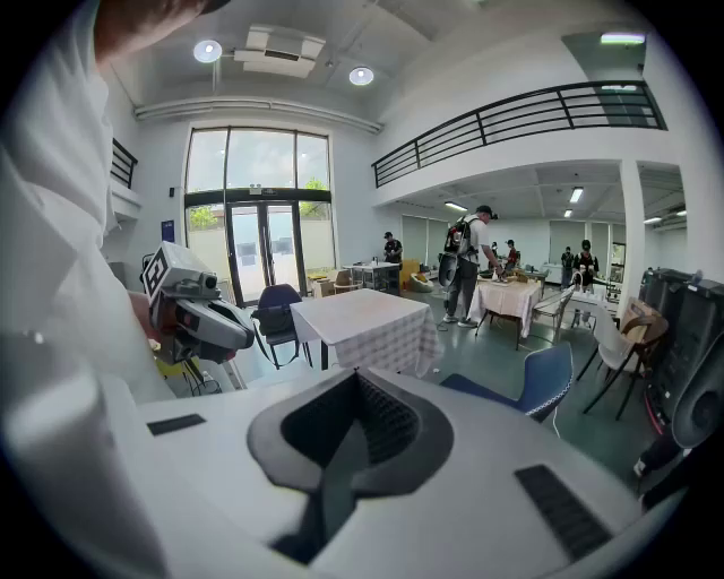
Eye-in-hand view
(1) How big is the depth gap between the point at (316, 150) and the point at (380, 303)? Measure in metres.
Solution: approximately 2.74 meters
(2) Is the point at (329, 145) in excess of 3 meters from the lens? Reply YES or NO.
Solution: YES
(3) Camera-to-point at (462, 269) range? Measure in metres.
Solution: approximately 2.06 meters
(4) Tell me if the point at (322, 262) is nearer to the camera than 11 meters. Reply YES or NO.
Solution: YES
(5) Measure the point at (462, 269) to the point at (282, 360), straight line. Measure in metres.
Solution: approximately 2.51 meters
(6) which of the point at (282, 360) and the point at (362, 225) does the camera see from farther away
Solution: the point at (362, 225)
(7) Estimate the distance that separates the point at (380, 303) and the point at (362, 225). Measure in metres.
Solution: approximately 4.17 meters
